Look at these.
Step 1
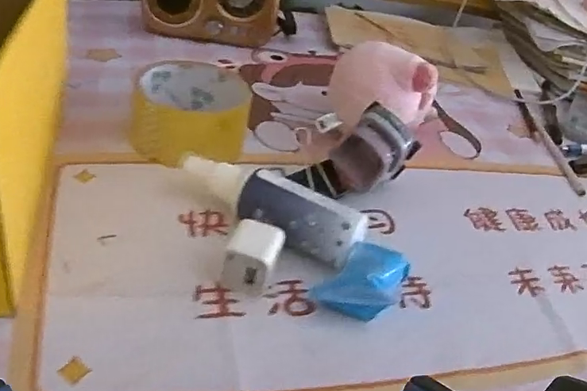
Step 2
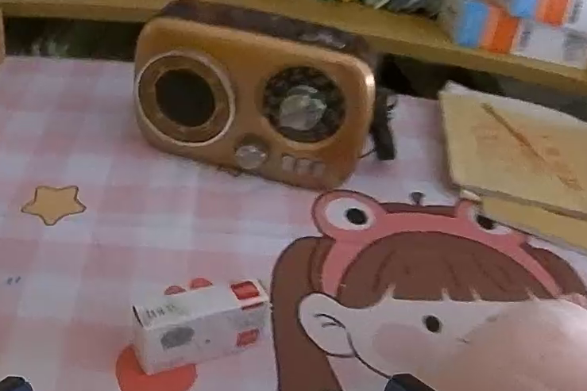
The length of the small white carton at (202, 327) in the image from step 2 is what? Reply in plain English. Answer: The longest side of the small white carton at (202, 327) in the image from step 2 is approximately 5.7 cm.
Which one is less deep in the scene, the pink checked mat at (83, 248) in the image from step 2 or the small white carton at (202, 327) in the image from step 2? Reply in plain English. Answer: Looking at the pink checked mat at (83, 248) in the image from step 2 and the small white carton at (202, 327) in the image from step 2, the camera sits closer to the small white carton.
